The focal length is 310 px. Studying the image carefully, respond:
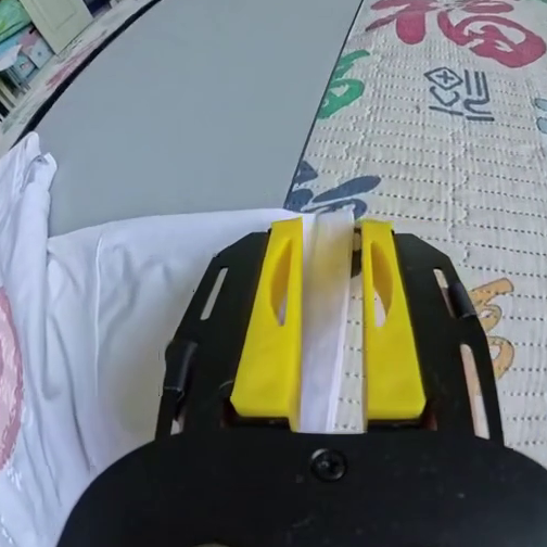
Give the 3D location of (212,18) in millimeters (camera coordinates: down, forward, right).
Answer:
(-459, 446, -139)

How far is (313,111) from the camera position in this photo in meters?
0.28

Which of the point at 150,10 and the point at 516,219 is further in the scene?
the point at 150,10

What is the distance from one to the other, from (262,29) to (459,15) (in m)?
0.31

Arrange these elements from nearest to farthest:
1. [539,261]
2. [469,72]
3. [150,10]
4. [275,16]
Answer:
[539,261] < [469,72] < [275,16] < [150,10]

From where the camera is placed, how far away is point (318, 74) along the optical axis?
0.30m

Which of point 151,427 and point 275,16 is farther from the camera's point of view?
point 275,16

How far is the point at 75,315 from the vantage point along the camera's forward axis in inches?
10.67

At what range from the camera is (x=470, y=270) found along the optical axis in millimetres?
192

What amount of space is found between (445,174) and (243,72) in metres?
0.28

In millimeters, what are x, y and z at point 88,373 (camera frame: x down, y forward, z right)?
(91, 247, -166)

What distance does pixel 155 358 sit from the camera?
0.23 metres

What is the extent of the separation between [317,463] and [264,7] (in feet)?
2.02

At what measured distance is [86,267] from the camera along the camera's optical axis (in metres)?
0.28

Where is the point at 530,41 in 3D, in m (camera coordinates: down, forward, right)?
(-0.320, 0.242, 0.347)

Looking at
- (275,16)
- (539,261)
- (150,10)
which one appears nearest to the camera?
(539,261)

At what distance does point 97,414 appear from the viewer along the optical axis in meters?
0.23

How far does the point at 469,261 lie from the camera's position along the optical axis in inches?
7.64

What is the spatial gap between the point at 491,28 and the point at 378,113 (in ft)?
0.88

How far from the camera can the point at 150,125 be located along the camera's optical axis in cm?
34.0

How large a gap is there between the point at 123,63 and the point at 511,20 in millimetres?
694

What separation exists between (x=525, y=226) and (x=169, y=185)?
1.052 feet
